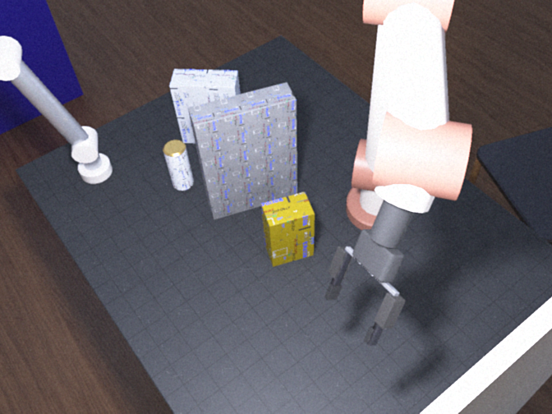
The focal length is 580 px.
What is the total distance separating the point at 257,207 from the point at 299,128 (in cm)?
28.5

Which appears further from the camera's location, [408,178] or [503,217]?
[503,217]

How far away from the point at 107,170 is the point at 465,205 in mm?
888

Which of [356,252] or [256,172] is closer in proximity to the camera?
[356,252]

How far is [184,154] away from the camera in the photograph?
4.453 feet

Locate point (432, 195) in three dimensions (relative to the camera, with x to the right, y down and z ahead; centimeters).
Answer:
(22.1, -1.6, 81.8)

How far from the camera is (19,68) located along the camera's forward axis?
117.1 centimetres

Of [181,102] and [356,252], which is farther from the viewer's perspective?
[181,102]

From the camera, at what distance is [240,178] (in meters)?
1.30

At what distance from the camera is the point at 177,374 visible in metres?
1.16

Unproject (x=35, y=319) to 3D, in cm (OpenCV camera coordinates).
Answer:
(-92.7, 43.3, 223.4)

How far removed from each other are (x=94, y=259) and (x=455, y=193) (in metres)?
0.87

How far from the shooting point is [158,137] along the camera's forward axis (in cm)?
156.2

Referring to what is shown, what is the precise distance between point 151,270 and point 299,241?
34.4 centimetres

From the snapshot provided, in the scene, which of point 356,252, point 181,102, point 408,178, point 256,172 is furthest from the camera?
point 181,102

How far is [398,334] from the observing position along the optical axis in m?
1.19

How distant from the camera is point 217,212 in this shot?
53.97 inches

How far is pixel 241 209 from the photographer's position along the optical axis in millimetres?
1394

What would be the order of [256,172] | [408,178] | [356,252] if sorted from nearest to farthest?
[408,178]
[356,252]
[256,172]

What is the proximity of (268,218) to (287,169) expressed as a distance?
0.19 m

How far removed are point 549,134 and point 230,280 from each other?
55.96 inches

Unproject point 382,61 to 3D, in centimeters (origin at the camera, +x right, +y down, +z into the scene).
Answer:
(17.0, -23.4, 92.7)

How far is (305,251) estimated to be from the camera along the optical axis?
4.249ft
